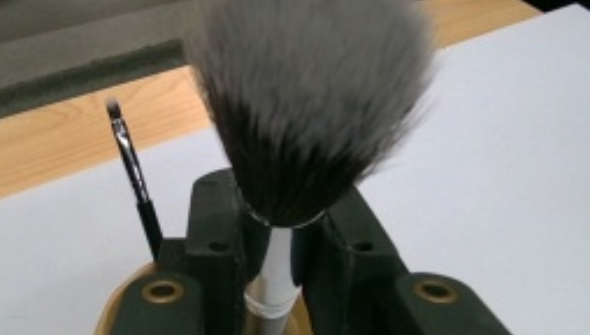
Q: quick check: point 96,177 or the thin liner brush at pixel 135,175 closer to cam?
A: the thin liner brush at pixel 135,175
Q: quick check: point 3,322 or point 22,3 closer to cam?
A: point 3,322
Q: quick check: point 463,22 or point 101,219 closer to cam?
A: point 101,219
